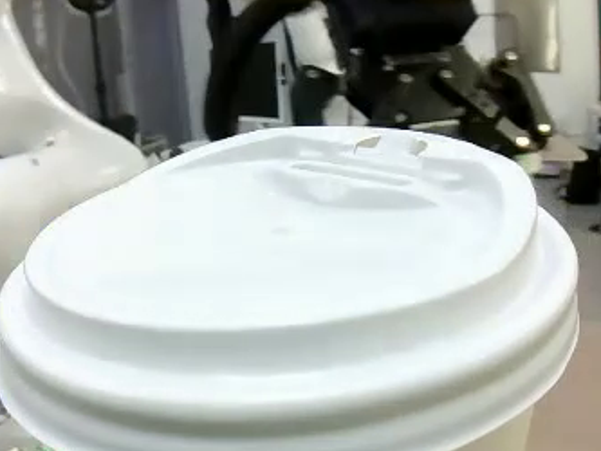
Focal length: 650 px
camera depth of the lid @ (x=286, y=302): 7 centimeters
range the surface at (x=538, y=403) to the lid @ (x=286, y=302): 60 centimeters
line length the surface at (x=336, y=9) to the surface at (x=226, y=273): 32 centimeters
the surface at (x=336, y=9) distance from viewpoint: 37 centimeters
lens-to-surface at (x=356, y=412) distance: 6 centimeters
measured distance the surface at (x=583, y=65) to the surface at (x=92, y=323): 615 centimeters
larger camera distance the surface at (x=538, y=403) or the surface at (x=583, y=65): the surface at (x=583, y=65)
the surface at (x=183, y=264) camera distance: 8 centimeters
